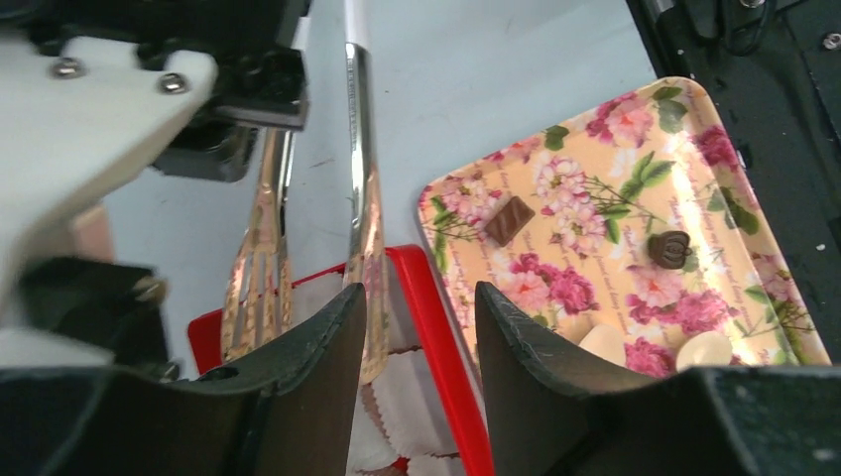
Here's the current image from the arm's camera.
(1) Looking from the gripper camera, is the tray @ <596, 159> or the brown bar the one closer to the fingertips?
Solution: The brown bar.
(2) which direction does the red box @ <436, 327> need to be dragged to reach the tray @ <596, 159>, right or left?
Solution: Right.
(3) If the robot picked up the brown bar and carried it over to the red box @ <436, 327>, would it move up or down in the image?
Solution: Down.
